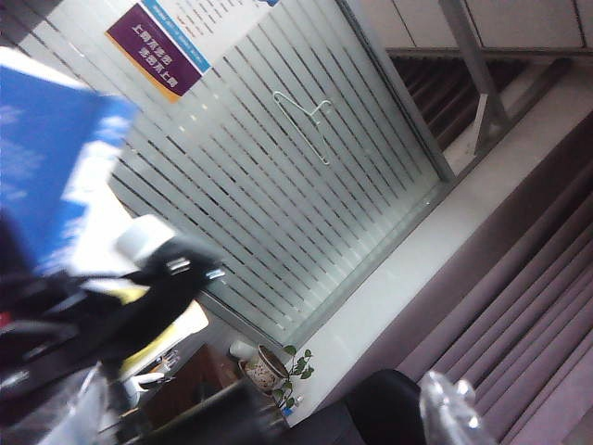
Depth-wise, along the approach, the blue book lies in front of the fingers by 18.1 centimeters.
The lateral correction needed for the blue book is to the left.
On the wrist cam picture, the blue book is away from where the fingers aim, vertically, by 0.6 centimeters up.
